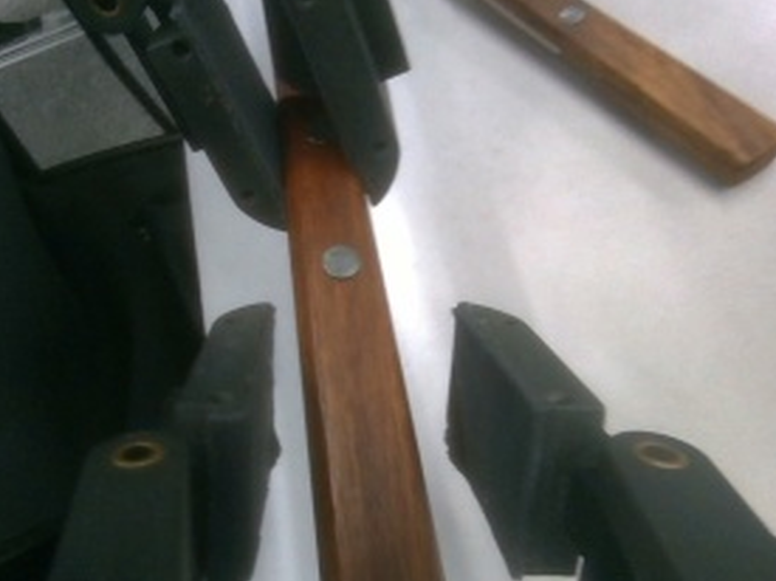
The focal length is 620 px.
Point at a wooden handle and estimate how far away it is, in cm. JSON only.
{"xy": [689, 111], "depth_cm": 14.7}
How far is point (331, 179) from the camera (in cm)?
10.6
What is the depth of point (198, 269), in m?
0.175
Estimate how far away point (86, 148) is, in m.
1.010
